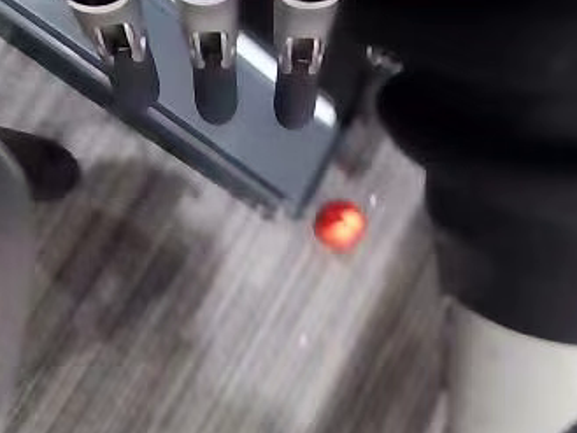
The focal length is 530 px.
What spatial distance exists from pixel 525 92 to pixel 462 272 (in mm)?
40

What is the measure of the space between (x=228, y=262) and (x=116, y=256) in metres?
0.128

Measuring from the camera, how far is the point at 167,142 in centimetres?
60.4

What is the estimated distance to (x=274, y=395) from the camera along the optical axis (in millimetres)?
651

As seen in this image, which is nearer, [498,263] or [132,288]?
[498,263]

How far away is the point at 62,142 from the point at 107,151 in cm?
4.6

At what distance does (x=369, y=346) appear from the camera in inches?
27.63

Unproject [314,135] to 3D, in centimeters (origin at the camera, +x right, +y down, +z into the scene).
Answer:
(2.6, -7.7, 51.7)

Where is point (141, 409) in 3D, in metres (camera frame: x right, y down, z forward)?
(-0.166, 0.219, 0.591)

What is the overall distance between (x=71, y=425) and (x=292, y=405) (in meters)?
0.259

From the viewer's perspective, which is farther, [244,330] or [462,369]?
[244,330]

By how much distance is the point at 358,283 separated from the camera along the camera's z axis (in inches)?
27.37

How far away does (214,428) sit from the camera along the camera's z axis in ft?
2.044

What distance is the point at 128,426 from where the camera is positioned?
586mm

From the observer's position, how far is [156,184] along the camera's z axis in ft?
1.968

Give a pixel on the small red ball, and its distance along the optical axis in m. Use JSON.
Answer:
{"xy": [339, 227], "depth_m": 0.632}

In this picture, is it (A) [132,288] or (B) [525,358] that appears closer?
(B) [525,358]

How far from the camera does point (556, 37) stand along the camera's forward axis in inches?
2.45
